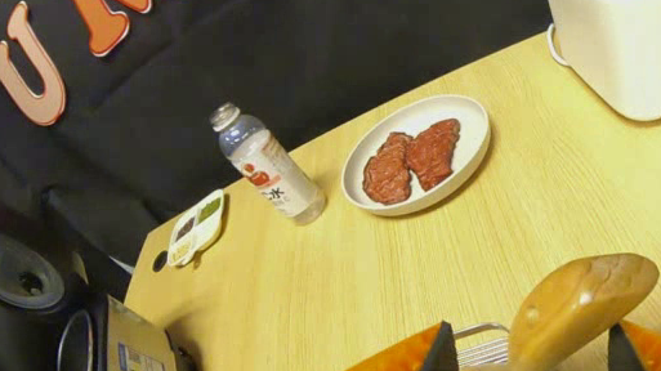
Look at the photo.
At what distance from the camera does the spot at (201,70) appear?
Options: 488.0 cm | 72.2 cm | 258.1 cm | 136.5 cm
72.2 cm
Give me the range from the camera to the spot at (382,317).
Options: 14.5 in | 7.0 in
14.5 in
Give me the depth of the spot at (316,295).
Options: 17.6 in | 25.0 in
17.6 in
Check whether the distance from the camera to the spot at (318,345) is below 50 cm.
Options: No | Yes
Yes
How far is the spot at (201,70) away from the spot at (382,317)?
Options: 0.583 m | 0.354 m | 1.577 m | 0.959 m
0.583 m
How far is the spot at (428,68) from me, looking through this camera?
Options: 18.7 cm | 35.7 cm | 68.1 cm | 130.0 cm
68.1 cm
